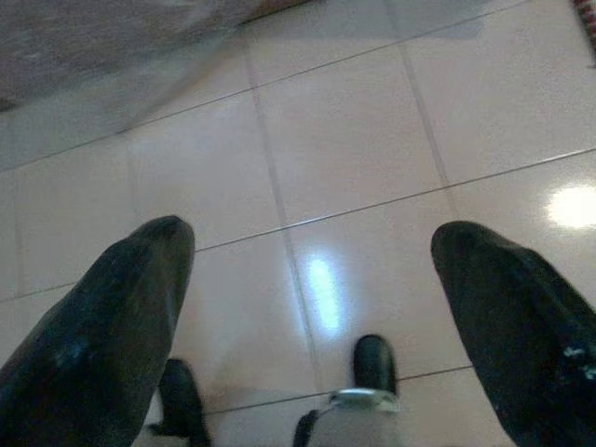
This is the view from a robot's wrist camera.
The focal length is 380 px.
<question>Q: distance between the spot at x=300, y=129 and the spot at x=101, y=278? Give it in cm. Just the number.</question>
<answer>69.5</answer>
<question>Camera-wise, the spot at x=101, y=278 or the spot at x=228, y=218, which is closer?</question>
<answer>spot at x=101, y=278</answer>
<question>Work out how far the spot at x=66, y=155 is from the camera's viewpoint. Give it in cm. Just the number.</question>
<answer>84.6</answer>
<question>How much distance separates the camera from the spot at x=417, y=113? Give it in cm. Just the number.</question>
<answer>69.7</answer>
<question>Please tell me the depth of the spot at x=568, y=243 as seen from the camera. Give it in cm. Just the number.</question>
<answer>61.2</answer>
